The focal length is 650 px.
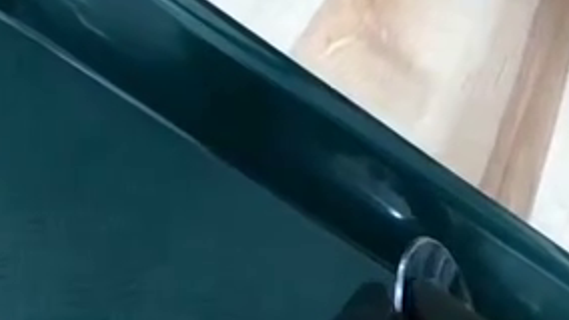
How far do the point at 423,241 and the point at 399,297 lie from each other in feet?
0.222

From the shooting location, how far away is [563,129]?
0.220m

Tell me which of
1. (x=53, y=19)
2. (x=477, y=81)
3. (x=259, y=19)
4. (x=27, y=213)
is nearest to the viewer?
(x=27, y=213)

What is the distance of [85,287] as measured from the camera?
0.441 ft

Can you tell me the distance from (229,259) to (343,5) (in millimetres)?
97

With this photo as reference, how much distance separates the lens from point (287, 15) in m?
0.196

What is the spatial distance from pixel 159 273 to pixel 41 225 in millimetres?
26

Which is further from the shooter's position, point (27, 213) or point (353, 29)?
point (353, 29)

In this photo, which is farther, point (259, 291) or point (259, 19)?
point (259, 19)

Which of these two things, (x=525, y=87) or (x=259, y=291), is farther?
(x=525, y=87)

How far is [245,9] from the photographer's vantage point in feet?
0.625

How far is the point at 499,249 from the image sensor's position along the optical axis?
0.522 feet

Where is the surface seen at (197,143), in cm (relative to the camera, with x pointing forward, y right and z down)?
(16.1, -2.1, -0.4)

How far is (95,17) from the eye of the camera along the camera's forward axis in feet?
0.514

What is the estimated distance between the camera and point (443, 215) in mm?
159

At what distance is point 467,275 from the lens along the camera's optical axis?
16.3cm

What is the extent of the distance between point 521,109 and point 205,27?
118mm

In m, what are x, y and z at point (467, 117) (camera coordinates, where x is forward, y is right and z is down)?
(0.205, 0.059, -0.014)

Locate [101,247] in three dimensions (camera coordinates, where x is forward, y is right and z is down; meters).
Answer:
(0.140, -0.038, 0.019)

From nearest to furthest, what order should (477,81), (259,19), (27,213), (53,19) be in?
(27,213) < (53,19) < (259,19) < (477,81)

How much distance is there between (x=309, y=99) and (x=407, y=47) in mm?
68

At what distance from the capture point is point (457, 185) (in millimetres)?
159

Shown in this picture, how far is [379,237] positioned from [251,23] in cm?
7.2
